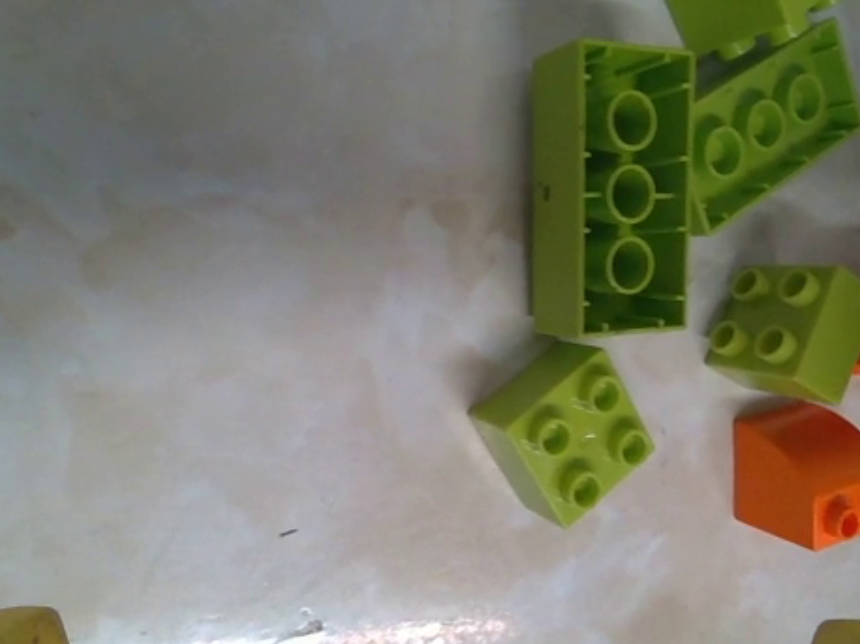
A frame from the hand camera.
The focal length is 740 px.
<question>Would a person facing the camera see the small green lego at pixel (564, 432) to the left of the small green brick at pixel (789, 337)?</question>
<answer>No</answer>
<question>An arrow drawn on the photo from the small green lego at pixel (564, 432) to the small green brick at pixel (789, 337) points which way horizontally, right or left?</question>
<answer>Right</answer>
